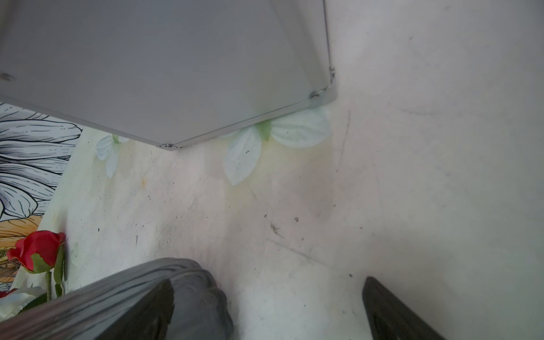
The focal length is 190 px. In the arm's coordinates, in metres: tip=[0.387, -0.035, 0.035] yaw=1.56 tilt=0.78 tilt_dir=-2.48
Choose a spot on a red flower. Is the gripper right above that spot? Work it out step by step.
Red flower: pixel (42, 243)
Going straight down, the gripper lands at: (289, 271)
Gap right in the image ≈ -0.420 m
Gap up in the image ≈ -0.027 m (as if seen from straight overhead; perspective puts the point's pixel above the landing spot)
Image right, in the arm's axes = (cos(yaw), sin(yaw)) = (cos(1.56), sin(1.56)) = (0.011, 1.000)
Image up, in the arm's axes = (-sin(yaw), cos(yaw)) = (-1.000, 0.011)
Move = gap right × image right + gap up × image up = -0.420 × (0.011, 1.000) + (-0.027) × (-1.000, 0.011) = (0.022, -0.420) m
Goal = tip + move = (0.387, -0.035) + (0.022, -0.420) = (0.409, -0.455) m
Distance to move = √(0.022² + (-0.420)²) = 0.421 m
Lined up (within 0.02 m)? 0.421 ≥ 0.02, so no
